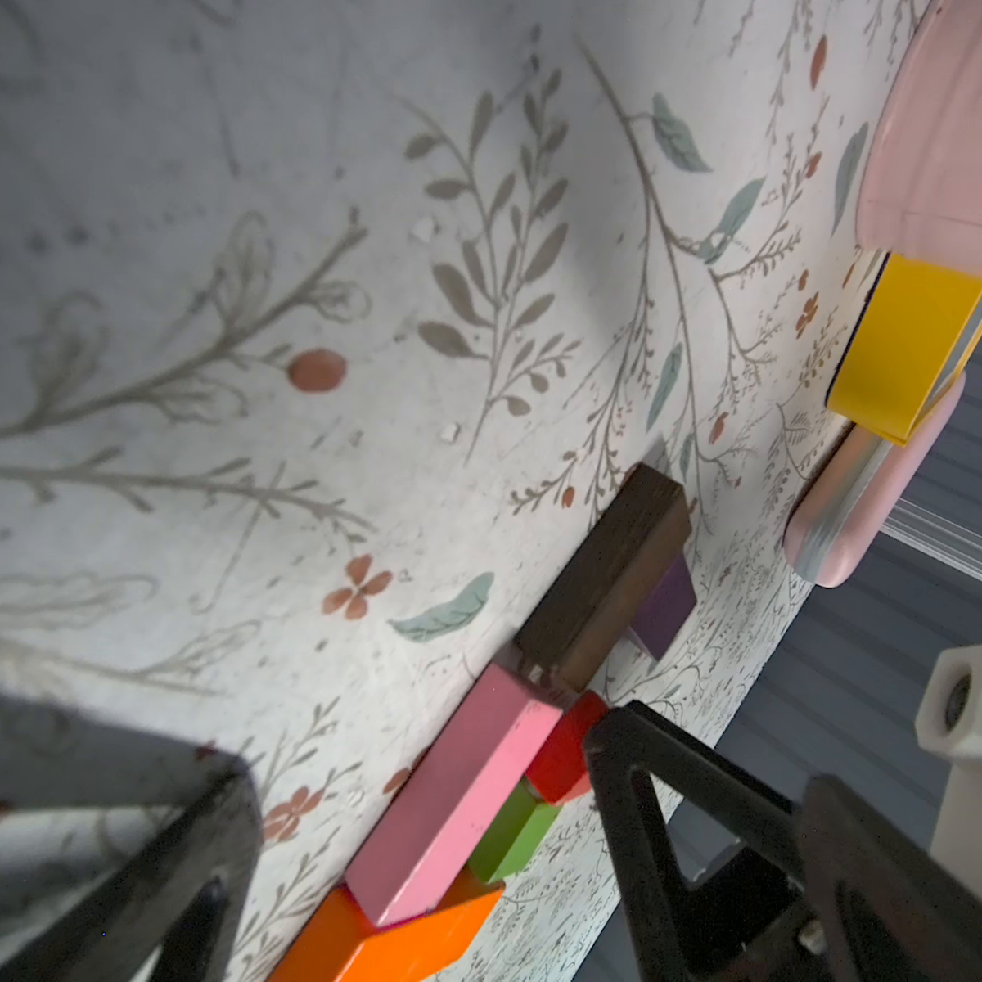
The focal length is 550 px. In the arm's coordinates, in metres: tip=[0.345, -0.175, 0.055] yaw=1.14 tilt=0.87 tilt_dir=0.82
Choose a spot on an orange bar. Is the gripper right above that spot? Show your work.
Orange bar: pixel (344, 949)
Spot straight below the gripper: (396, 667)
Gap right in the image: about -0.036 m
Gap up in the image: about -0.058 m
Image right, in the arm's axes = (cos(yaw), sin(yaw)) = (cos(1.14), sin(1.14)) = (0.418, 0.909)
Image up, in the arm's axes = (-sin(yaw), cos(yaw)) = (-0.909, 0.418)
Move = gap right * image right + gap up * image up = -0.036 * (0.418, 0.909) + (-0.058) * (-0.909, 0.418) = (0.038, -0.057) m
Target = tip + move = (0.345, -0.175) + (0.038, -0.057) = (0.383, -0.232) m
Length of the move = sqrt(0.038^2 + (-0.057)^2) = 0.069 m
Lined up (within 0.02 m)? 0.069 >= 0.02, so no
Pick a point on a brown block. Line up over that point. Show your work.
Brown block: pixel (568, 636)
Spot straight below the gripper: (396, 667)
Gap right in the image: about 0.040 m
Gap up in the image: about -0.021 m (measured parallel to the ground, though from here the point appears above the landing spot)
Image right, in the arm's axes = (cos(yaw), sin(yaw)) = (cos(1.14), sin(1.14)) = (0.418, 0.909)
Image up, in the arm's axes = (-sin(yaw), cos(yaw)) = (-0.909, 0.418)
Move = gap right * image right + gap up * image up = 0.040 * (0.418, 0.909) + (-0.021) * (-0.909, 0.418) = (0.036, 0.028) m
Target = tip + move = (0.345, -0.175) + (0.036, 0.028) = (0.381, -0.147) m
Length of the move = sqrt(0.036^2 + 0.028^2) = 0.046 m
Already lined up (within 0.02 m)? 0.046 >= 0.02, so no
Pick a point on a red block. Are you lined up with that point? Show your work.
Red block: pixel (557, 772)
Spot straight below the gripper: (396, 667)
Gap right in the image: about 0.025 m
Gap up in the image: about -0.055 m
Image right, in the arm's axes = (cos(yaw), sin(yaw)) = (cos(1.14), sin(1.14)) = (0.418, 0.909)
Image up, in the arm's axes = (-sin(yaw), cos(yaw)) = (-0.909, 0.418)
Move = gap right * image right + gap up * image up = 0.025 * (0.418, 0.909) + (-0.055) * (-0.909, 0.418) = (0.060, 0.000) m
Target = tip + move = (0.345, -0.175) + (0.060, 0.000) = (0.405, -0.175) m
Length of the move = sqrt(0.060^2 + 0.000^2) = 0.060 m
Lined up (within 0.02 m)? 0.060 >= 0.02, so no
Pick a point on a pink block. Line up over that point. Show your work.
Pink block: pixel (431, 826)
Spot straight below the gripper: (396, 667)
Gap right in the image: about -0.008 m (measured parallel to the ground, though from here the point appears right of the landing spot)
Gap up in the image: about -0.045 m
Image right, in the arm's axes = (cos(yaw), sin(yaw)) = (cos(1.14), sin(1.14)) = (0.418, 0.909)
Image up, in the arm's axes = (-sin(yaw), cos(yaw)) = (-0.909, 0.418)
Move = gap right * image right + gap up * image up = -0.008 * (0.418, 0.909) + (-0.045) * (-0.909, 0.418) = (0.038, -0.026) m
Target = tip + move = (0.345, -0.175) + (0.038, -0.026) = (0.383, -0.201) m
Length of the move = sqrt(0.038^2 + (-0.026)^2) = 0.046 m
Already lined up (within 0.02 m)? 0.046 >= 0.02, so no
